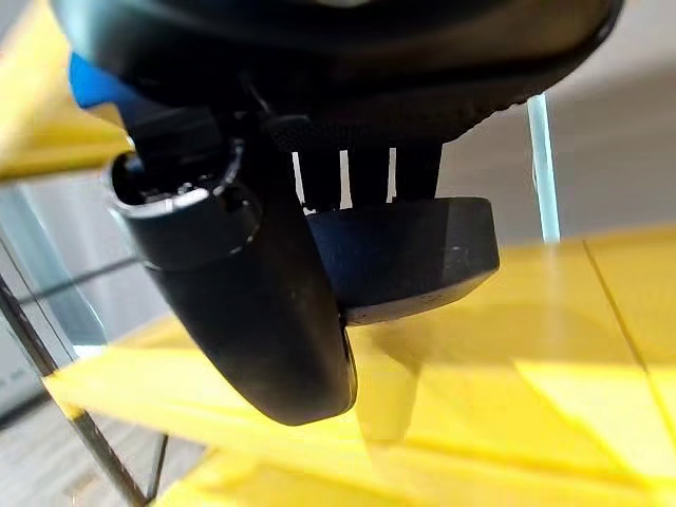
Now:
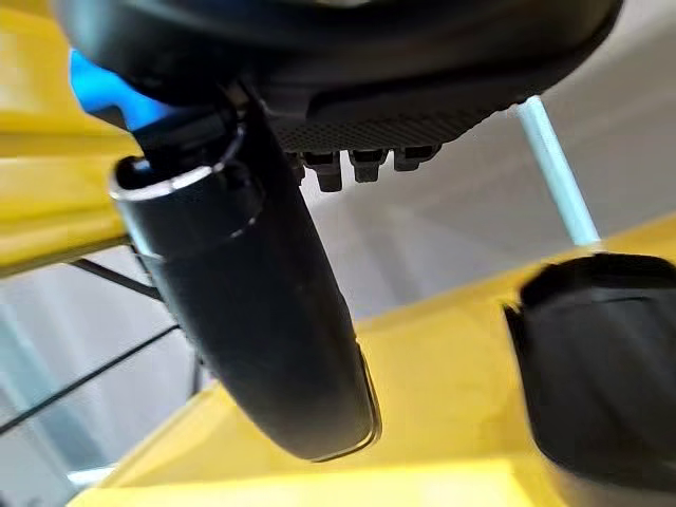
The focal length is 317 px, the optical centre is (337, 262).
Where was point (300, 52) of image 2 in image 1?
on the gripper
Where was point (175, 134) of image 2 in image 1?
on the gripper
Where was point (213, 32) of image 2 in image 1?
on the gripper
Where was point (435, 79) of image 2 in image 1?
on the gripper
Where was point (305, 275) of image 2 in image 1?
on the gripper
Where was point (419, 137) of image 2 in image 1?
on the gripper
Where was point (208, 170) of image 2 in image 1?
moved
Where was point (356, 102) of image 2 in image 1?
on the gripper
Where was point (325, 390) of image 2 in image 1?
on the gripper
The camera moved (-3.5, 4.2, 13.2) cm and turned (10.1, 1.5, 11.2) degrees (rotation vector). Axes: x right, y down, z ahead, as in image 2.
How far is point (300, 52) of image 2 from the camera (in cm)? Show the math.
Same point in image 1: it moves with the camera, so can't triangulate
Depth by eye ≈ 5.1 cm
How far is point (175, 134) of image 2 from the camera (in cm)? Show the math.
Same point in image 1: it moves with the camera, so can't triangulate
Depth by eye ≈ 5.7 cm
